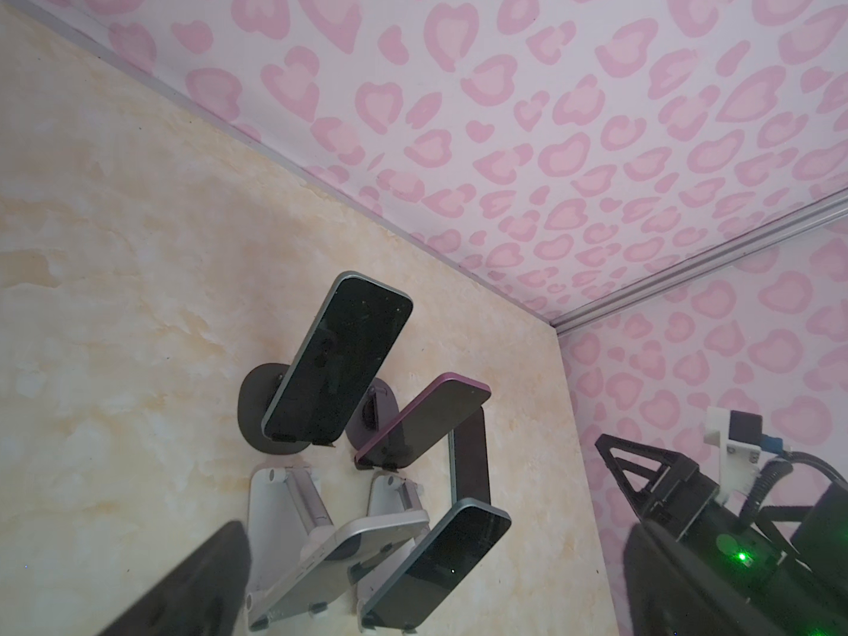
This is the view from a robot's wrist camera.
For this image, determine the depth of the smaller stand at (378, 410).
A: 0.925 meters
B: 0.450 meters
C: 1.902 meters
B
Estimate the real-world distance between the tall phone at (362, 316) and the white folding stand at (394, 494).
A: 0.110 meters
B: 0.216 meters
B
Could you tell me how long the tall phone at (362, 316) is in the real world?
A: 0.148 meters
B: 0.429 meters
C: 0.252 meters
A
